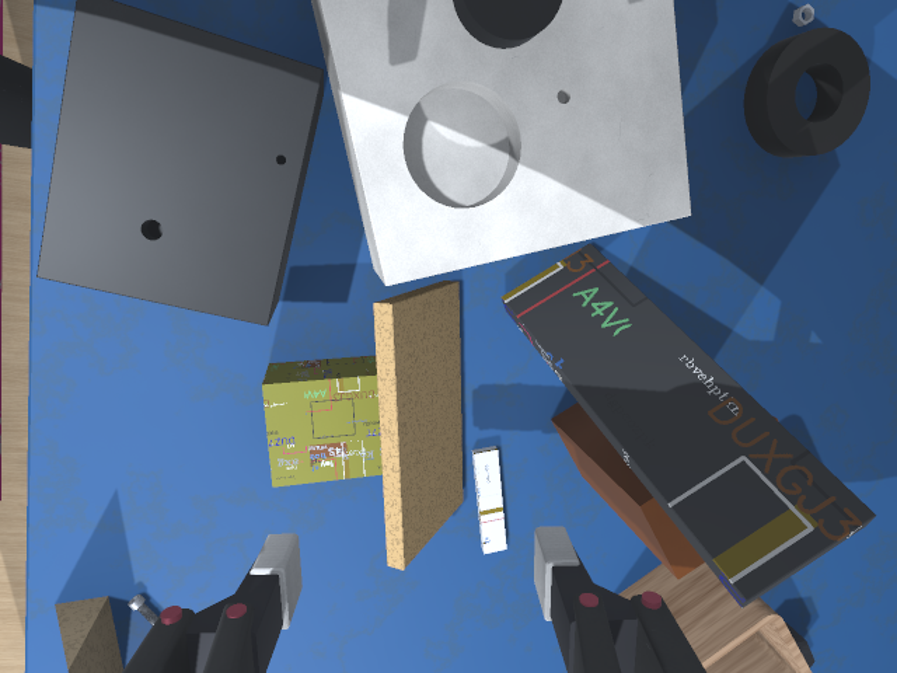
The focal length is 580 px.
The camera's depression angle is 72 deg.
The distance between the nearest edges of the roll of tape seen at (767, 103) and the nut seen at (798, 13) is 5 mm.
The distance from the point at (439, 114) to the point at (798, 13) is 234 mm.
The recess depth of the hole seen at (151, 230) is 9 mm.
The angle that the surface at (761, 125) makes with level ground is 90 deg.
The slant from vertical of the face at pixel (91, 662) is 0 deg.
